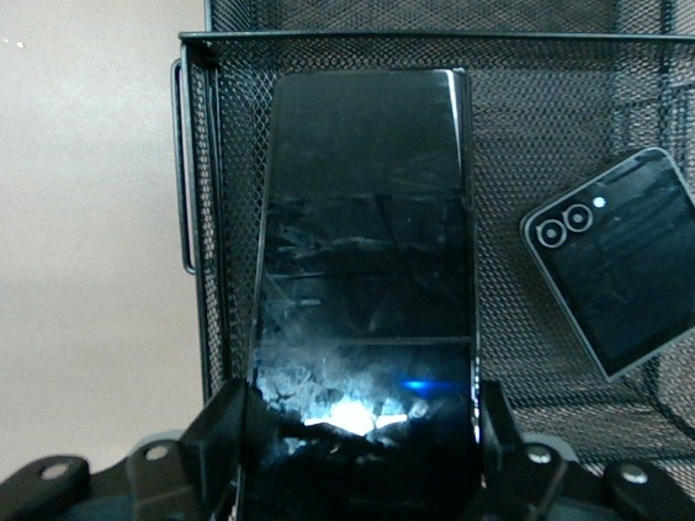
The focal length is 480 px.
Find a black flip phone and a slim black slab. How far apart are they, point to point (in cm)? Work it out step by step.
Black flip phone: at (634, 262), depth ≈ 20.6 cm
Slim black slab: at (365, 299), depth ≈ 14.0 cm
Gap in the image plane ≈ 11.2 cm
Depth gap = 20.6 − 14.0 = 6.6 cm
Straight-line distance = √(gap in the image plane² + depth gap²) = √(11.2² + 6.6²) = 13.0 cm
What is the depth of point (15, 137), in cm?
32.0
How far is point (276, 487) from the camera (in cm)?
12.8
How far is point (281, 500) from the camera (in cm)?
12.7
